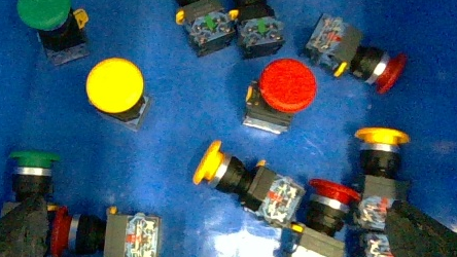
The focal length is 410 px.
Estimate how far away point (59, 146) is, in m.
0.332
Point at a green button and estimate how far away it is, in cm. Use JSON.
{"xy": [43, 5], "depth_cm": 28.5}
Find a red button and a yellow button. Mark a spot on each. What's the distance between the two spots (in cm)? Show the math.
Red button: pixel (287, 84), depth ~ 27.5 cm
Yellow button: pixel (115, 84), depth ~ 27.2 cm
Offset across the image ~ 11.4 cm
Depth offset = 27.5 - 27.2 = 0.3 cm
Total distance = sqrt(offset across the image**2 + depth offset**2) = sqrt(11.4**2 + 0.3**2) = 11.4 cm
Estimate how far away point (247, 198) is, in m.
0.301
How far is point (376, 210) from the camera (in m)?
0.299
